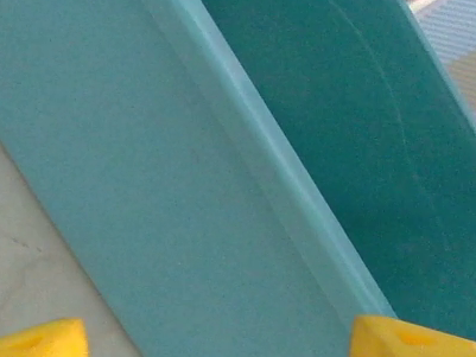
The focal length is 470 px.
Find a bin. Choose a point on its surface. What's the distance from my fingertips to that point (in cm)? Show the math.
Where the fingertips would meet: at (217, 342), depth ≈ 9.3 cm
Bin: at (203, 72), depth ≈ 14.8 cm
Forward = object depth - fingertip depth = 14.8 - 9.3 = 5.5 cm
Right of the fingertips ≈ -0.4 cm
Down from the fingertips ≈ -6.5 cm
Straight-line distance = sqrt(forward^2 + right^2 + down^2) = sqrt(5.5^2 + (-0.4)^2 + (-6.5)^2) = 8.5 cm
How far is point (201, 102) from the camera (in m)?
0.158
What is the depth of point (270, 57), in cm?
36.6
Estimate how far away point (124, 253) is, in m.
0.240
